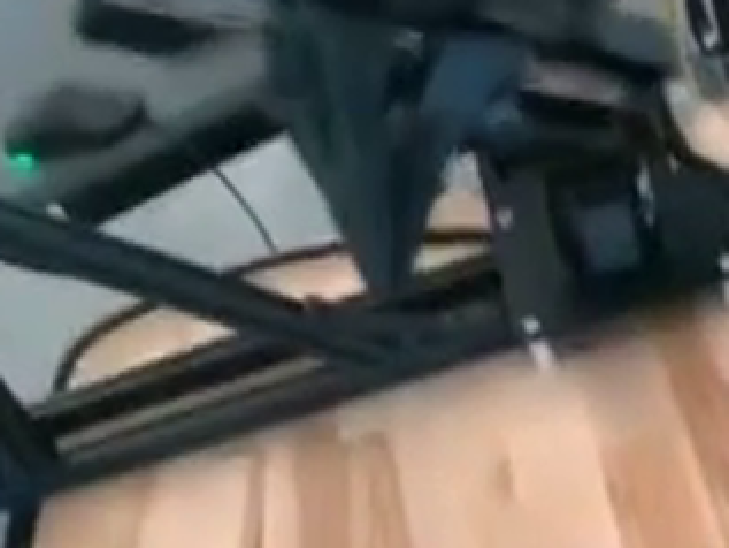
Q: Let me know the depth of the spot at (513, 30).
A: 36.9 centimetres
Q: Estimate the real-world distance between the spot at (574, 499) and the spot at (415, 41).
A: 26.4 centimetres
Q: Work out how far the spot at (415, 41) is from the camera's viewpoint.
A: 36.5 centimetres
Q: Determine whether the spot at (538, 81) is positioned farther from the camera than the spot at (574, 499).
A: no
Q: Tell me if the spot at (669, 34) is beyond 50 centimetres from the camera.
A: no
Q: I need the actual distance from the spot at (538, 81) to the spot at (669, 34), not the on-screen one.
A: 4.4 centimetres
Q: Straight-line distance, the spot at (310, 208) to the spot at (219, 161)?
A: 9.3 centimetres
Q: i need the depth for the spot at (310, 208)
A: 85.4 centimetres
